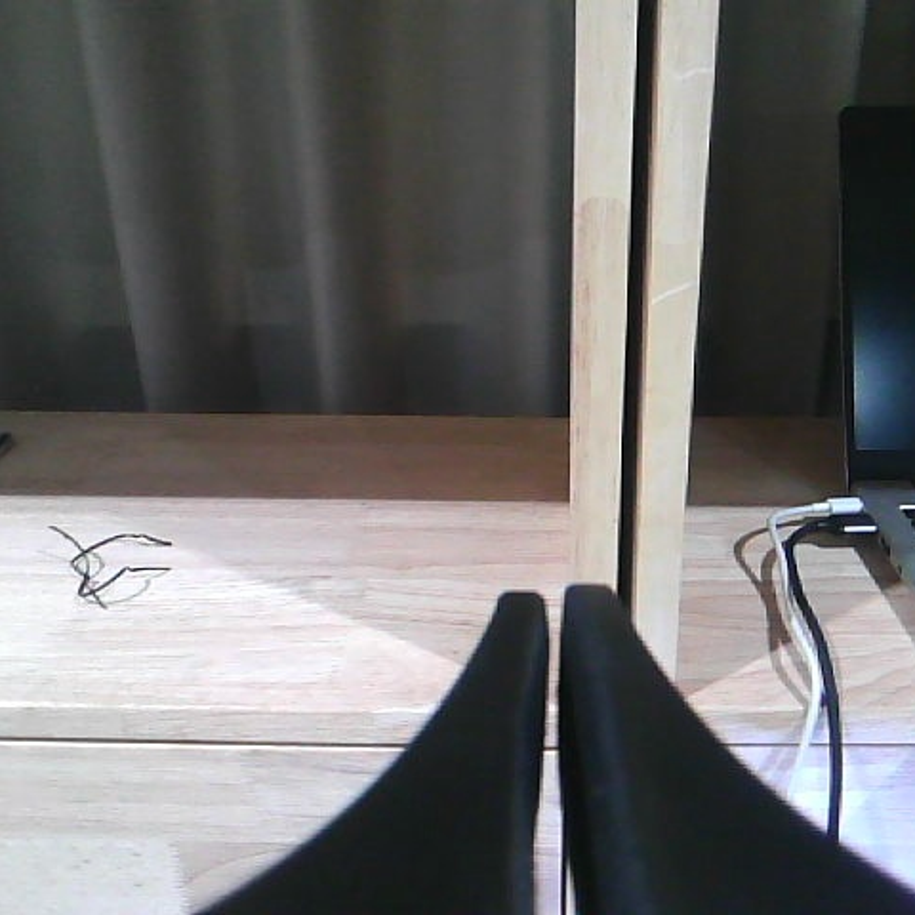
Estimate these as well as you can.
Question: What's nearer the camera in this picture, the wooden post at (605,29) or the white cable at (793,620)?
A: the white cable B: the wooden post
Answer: B

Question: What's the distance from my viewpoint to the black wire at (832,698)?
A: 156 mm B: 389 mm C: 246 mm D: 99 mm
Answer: B

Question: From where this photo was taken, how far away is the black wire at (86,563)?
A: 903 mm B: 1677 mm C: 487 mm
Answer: C

